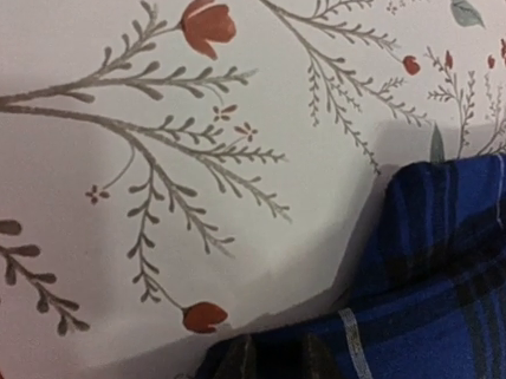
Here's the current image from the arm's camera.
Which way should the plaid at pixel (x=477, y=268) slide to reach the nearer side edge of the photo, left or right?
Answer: right
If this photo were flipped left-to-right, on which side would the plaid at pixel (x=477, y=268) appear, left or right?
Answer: left
